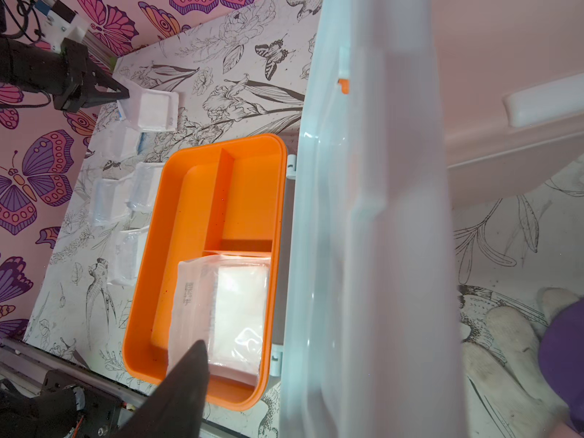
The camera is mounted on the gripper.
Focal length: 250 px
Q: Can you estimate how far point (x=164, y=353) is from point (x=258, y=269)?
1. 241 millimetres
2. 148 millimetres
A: 2
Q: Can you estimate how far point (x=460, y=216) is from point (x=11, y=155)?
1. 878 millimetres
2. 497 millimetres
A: 1
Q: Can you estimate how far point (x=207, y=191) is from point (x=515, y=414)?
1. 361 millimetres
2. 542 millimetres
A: 1
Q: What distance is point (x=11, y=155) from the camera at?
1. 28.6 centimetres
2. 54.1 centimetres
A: 2
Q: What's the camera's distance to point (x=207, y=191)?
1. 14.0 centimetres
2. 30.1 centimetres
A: 2
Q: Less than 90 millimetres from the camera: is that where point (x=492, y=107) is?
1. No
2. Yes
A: 1
